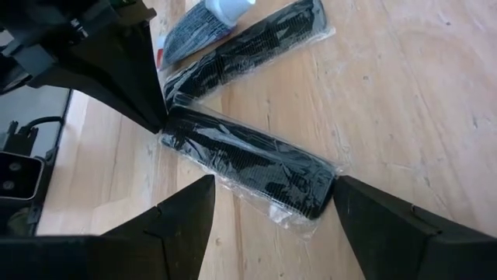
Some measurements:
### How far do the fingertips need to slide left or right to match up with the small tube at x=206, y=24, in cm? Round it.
4 cm left

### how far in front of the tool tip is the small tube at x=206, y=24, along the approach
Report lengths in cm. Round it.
8 cm

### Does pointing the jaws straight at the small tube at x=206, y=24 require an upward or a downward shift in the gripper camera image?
up

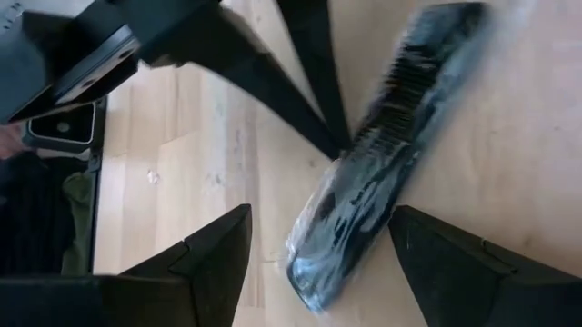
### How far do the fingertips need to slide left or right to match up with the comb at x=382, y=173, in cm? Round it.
2 cm right

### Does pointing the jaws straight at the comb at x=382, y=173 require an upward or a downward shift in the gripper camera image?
up

